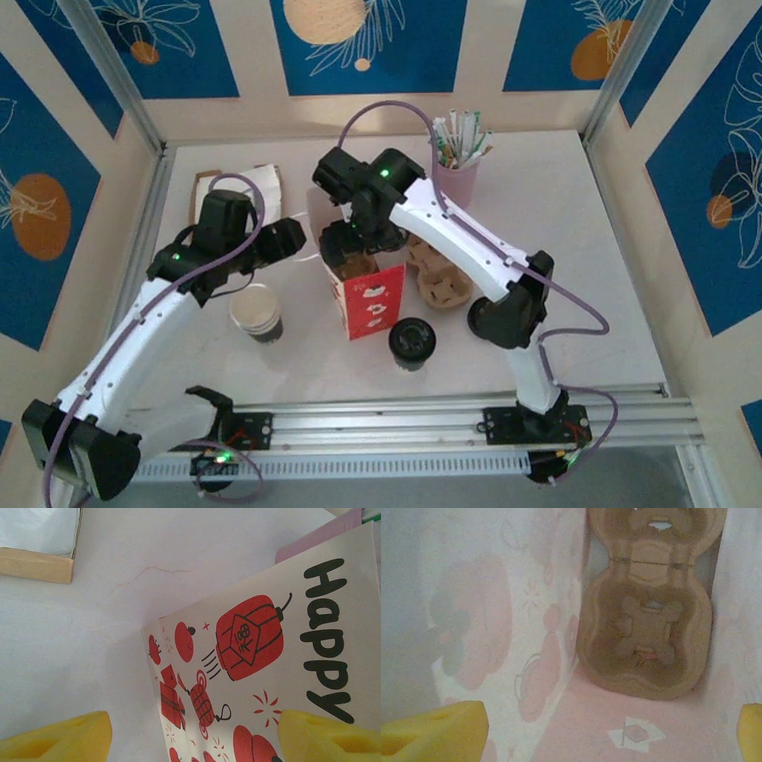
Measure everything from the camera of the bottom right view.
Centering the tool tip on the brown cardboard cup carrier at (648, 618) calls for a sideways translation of 3.5 centimeters right.
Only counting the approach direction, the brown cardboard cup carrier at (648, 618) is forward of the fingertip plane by 17.4 centimeters.
